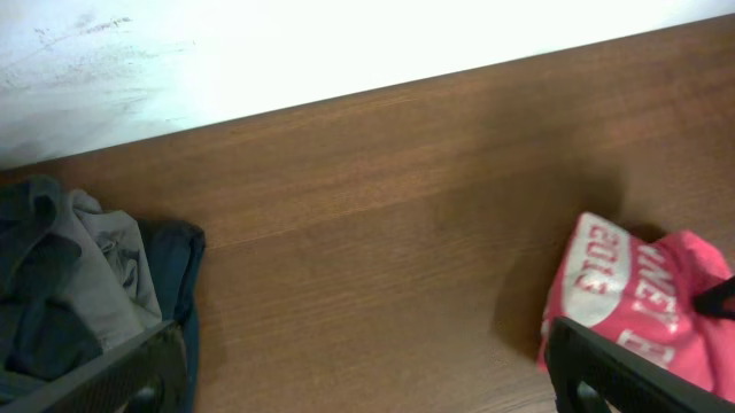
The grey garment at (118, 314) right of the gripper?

no

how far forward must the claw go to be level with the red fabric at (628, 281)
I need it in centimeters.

23.0 centimeters

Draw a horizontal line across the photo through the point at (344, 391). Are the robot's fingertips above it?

yes

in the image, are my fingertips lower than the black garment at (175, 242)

yes

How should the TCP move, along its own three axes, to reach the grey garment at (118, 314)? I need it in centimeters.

left 20.7 centimeters, down 14.3 centimeters, forward 16.5 centimeters

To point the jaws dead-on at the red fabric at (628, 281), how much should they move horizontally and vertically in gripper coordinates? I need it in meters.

right 0.261 meters, down 0.158 meters

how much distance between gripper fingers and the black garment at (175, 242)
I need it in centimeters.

33.4 centimeters

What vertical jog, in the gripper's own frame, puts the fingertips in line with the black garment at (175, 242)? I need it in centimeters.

down 12.2 centimeters

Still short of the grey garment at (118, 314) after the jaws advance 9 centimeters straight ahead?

yes

